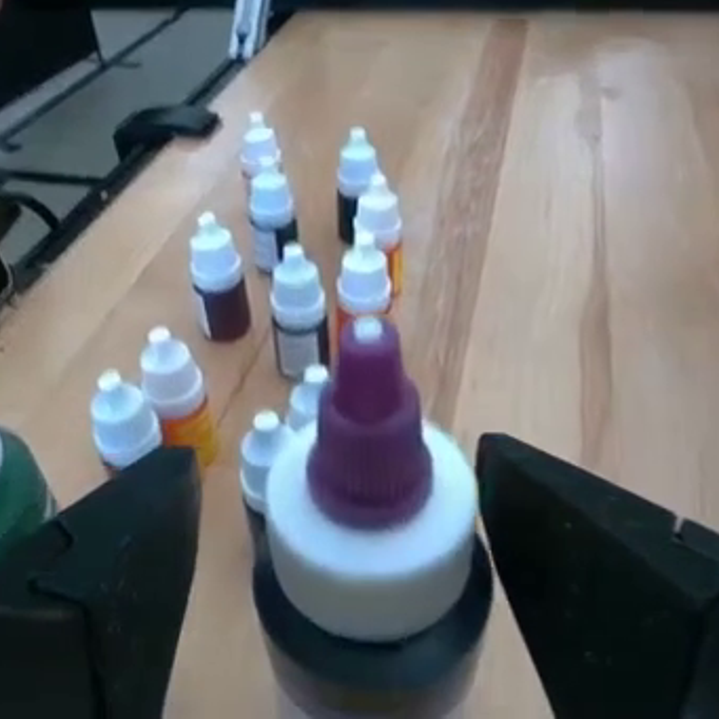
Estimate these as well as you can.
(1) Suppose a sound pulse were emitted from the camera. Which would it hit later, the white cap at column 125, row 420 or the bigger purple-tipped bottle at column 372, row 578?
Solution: the white cap
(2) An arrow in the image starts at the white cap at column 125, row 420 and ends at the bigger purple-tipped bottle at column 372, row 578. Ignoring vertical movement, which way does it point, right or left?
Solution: right
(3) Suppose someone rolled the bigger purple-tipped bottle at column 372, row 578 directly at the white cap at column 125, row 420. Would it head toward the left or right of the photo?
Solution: left
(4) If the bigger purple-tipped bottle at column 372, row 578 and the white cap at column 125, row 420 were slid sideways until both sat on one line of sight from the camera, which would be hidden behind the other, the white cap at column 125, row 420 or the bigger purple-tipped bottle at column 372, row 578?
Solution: the white cap
